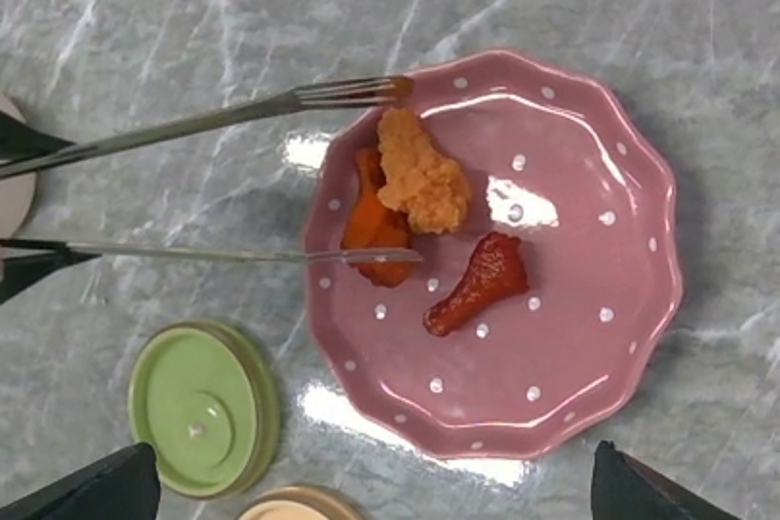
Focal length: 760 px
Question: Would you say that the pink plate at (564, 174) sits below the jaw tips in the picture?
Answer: No

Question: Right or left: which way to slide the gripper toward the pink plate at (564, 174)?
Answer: Right

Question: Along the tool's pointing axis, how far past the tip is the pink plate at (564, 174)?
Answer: 21.7 cm

